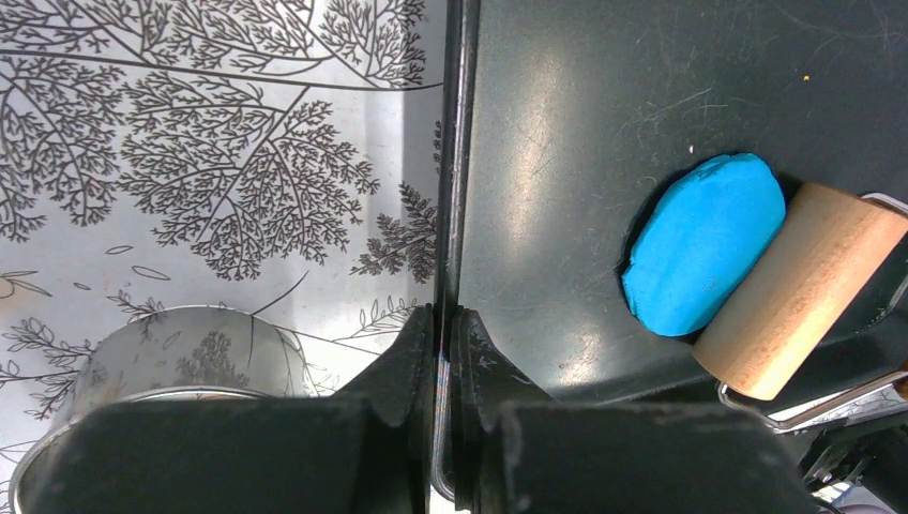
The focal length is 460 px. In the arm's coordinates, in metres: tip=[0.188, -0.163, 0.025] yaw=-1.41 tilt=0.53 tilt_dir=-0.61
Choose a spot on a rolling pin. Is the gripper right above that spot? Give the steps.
Rolling pin: at (840, 235)
Going straight down, the gripper lands at: (431, 292)
Offset right in the image ~ 0.159 m
Offset up in the image ~ 0.012 m
Image right, in the arm's axes = (cos(yaw), sin(yaw)) = (cos(-1.41), sin(-1.41)) = (0.160, -0.987)
Image up, in the arm's axes = (-sin(yaw), cos(yaw)) = (0.987, 0.160)
Move = offset right * image right + offset up * image up = 0.159 * (0.160, -0.987) + 0.012 * (0.987, 0.160) = (0.037, -0.155) m
New position = tip + move = (0.188, -0.163) + (0.037, -0.155) = (0.225, -0.318) m
Length of the move = sqrt(0.037**2 + (-0.155)**2) = 0.159 m
Lined up (within 0.02 m)? 0.159 >= 0.02, so no
